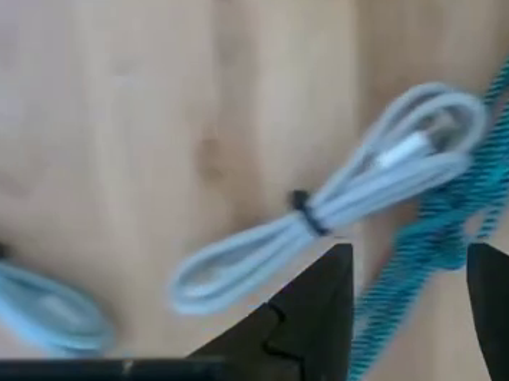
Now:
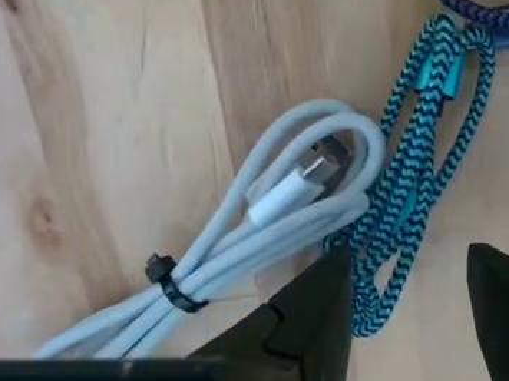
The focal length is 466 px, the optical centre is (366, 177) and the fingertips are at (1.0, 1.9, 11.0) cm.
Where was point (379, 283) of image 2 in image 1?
[468, 230]
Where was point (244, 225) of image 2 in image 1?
[370, 170]
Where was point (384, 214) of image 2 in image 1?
[476, 180]
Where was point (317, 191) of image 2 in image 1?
[430, 149]
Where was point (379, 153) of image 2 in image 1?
[481, 124]
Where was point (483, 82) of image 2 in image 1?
out of view
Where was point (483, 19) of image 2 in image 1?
out of view
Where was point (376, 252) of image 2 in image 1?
[467, 208]
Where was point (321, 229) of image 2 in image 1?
[432, 180]
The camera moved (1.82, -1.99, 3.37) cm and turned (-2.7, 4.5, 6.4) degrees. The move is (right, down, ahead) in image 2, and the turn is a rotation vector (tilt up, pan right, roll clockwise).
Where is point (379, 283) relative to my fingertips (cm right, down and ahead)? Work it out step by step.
Match in image 1: (468, 230)
Lens distortion: small
With the camera's turn undone = (468, 230) rotated by (2.7, -4.5, -6.4) degrees = (434, 198)
Shift in y = 198 − 283 = -85 px
Pixels from centre = 198 − 177 = 21 px
Depth = (focal length × move down − pixels from centre × move ahead) ÷ shift = (466 × (-1.99) − 21 × 3.37) ÷ (-85) = (-927.34 − 70.77) ÷ (-85) = -998.11 ÷ (-85) = 11.7 cm
Right of the camera = (x − centre x) × depth ÷ focal length = (379 − 366) × 11.7 ÷ 466 = 0.3 cm
Down from the camera = (y − centre y) × depth ÷ focal length = (283 − 177) × 11.7 ÷ 466 = 2.7 cm
From the fingertips = (right, down, depth) − fingertips = (0.3, 2.7, 11.7) − (1.0, 1.9, 11.0) = (-0.7, 0.8, 0.7) cm
Between the fingers? yes
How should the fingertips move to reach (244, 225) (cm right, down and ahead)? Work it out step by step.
Match in image 1: (370, 170)
Lens distortion: small
With the camera's turn undone = (370, 170) rotated by (2.7, -4.5, -6.4) degrees = (331, 150)
Shift in x = 331 − 244 = 87 px
Pixels from centre = 331 − 366 = -35 px
Depth = (focal length × move right − pixels from centre × move ahead) ÷ shift = (466 × 1.82 − (-35) × 3.37) ÷ 87 = (848.12 − (-117.95)) ÷ 87 = 966.07 ÷ 87 = 11.1 cm
Right of the camera = (x − centre x) × depth ÷ focal length = (244 − 366) × 11.1 ÷ 466 = -2.9 cm
Down from the camera = (y − centre y) × depth ÷ focal length = (225 − 177) × 11.1 ÷ 466 = 1.1 cm
From the fingertips = (right, down, depth) − fingertips = (-2.9, 1.1, 11.1) − (1.0, 1.9, 11.0) = (-3.9, -0.8, 0.1) cm
Between the fingers? maybe
